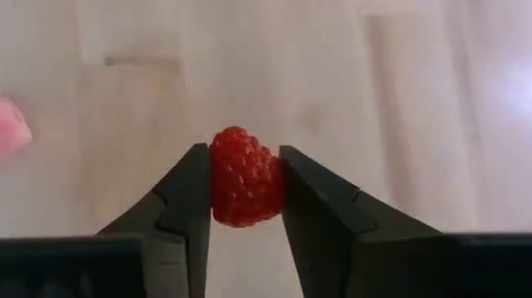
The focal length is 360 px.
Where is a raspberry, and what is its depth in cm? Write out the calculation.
Location: (246, 168)
Endpoints: (245, 130), (249, 225)
Size in pixels = √((249 - 245)² + (225 - 130)²) = 95 px
True size ≈ 2.6 cm
Depth = focal length · true size / size in pixels = 360 · 2.6 / 95 = 9.9 cm
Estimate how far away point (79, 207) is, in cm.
14.2
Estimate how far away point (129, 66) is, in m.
0.15
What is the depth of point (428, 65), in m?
0.16
